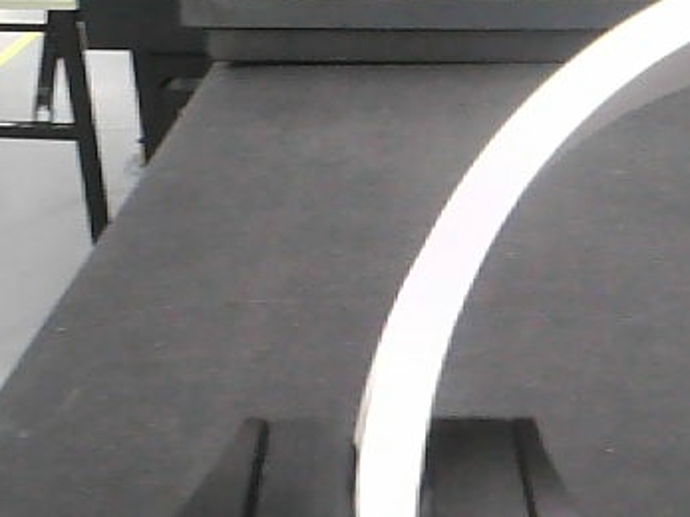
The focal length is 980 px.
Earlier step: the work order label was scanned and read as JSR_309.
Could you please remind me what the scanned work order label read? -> JSR_309
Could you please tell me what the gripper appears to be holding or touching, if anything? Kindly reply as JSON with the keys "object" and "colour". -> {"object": "curved strip or tube", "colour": "white"}
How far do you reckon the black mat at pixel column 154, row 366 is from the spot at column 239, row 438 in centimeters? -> 54.2 cm.
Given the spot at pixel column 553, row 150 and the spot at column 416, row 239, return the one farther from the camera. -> The spot at column 416, row 239.
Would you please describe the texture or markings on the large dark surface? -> Mostly plain, with faint light specks
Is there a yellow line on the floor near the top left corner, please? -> Yes, a bit of yellow line is visible on the floor there.
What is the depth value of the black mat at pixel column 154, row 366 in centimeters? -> 63.3 cm.
